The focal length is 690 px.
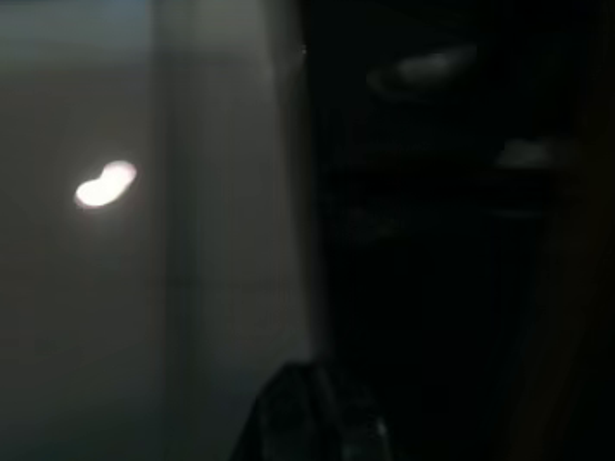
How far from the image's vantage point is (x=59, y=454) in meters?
0.798

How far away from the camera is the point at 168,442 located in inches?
32.75

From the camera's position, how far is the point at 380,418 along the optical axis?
0.088 meters

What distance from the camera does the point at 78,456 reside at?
0.801 m

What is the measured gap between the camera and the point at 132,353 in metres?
0.900

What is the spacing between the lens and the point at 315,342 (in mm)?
960

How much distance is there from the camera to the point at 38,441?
80.2 centimetres

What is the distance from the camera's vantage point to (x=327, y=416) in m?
0.089

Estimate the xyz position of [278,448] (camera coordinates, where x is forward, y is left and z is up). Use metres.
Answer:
(0.084, 0.003, -0.027)

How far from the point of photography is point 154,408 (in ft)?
2.811
